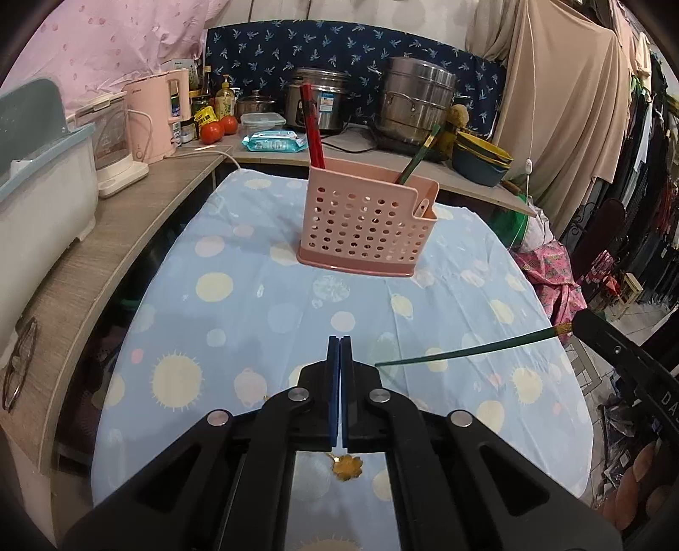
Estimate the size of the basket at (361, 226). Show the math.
True size ≈ 16.0 cm
Edge pixels: (360, 273), (377, 166)
Size in pixels = sqrt((377 - 360)^2 + (273 - 166)^2) = 108 px
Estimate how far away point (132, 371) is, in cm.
21.0
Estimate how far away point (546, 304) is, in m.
0.728
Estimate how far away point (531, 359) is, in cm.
31.7
